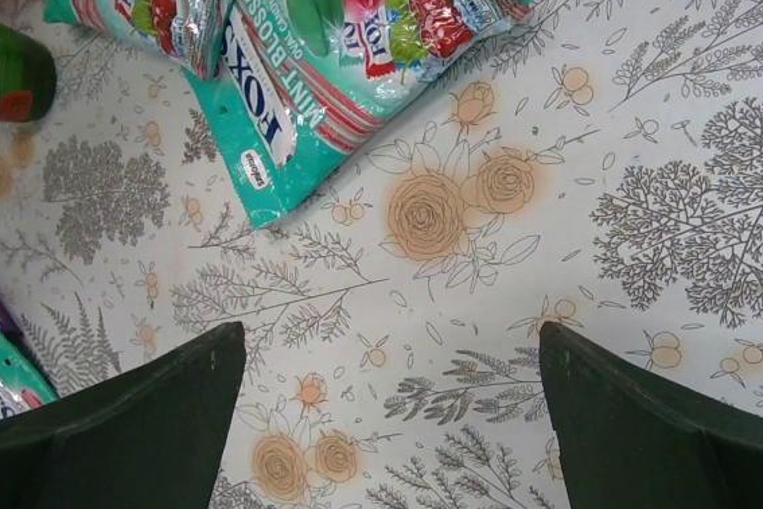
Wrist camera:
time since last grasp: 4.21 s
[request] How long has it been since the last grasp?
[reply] It has been 4.21 s since the last grasp.
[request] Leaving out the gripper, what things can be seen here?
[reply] There are shiny teal candy bags, a green object with an orange patch at the top left, and a white cloth printed with flowers and leaves.
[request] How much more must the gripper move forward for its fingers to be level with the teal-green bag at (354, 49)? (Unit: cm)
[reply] Along the gripper's pointing direction, the teal-green bag at (354, 49) lies ahead of the fingertips by 14.3 centimetres.
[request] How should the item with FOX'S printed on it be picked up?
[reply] Pinch an edge gently, without crushing it.
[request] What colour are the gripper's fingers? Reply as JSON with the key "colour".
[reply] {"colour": "black"}
